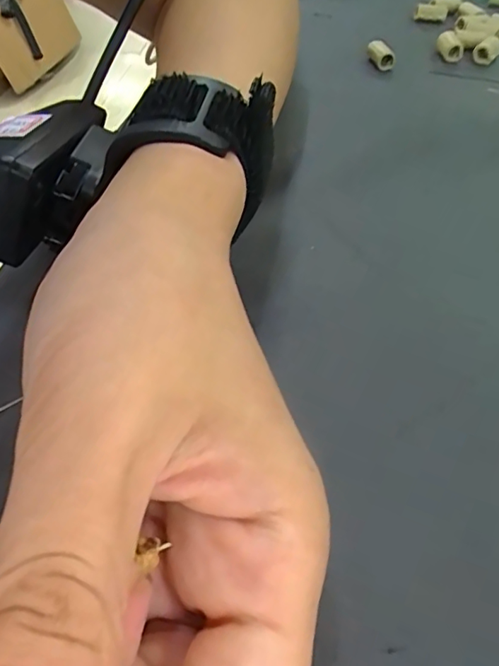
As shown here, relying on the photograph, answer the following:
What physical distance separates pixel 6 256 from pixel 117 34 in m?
0.12

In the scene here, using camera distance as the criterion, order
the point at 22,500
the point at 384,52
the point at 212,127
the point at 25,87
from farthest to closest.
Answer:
the point at 25,87 > the point at 384,52 > the point at 212,127 > the point at 22,500

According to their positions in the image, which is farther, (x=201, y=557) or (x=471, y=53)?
(x=471, y=53)

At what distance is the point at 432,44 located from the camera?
0.33 m

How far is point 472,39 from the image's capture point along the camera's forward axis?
1.102 ft

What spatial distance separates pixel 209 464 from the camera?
86 mm

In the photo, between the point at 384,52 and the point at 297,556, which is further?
the point at 384,52

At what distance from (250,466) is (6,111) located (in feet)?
6.73

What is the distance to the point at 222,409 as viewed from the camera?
0.09 meters

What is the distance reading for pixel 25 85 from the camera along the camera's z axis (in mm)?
1817

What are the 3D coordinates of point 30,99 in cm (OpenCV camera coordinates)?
(-78.8, -83.8, 184.3)

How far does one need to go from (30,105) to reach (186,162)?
6.609ft

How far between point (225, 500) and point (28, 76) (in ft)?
7.00

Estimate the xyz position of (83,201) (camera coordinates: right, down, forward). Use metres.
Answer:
(-0.050, -0.040, 0.156)

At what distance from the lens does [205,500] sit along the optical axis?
0.09 metres

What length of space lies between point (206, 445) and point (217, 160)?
0.08 m

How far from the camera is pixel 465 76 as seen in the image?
1.036 ft

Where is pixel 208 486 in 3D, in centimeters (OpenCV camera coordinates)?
(-0.7, 2.6, 8.6)

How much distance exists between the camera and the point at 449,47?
0.32 m

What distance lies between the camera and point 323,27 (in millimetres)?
385

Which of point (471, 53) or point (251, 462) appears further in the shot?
point (471, 53)

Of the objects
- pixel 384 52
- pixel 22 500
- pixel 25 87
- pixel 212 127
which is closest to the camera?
pixel 22 500
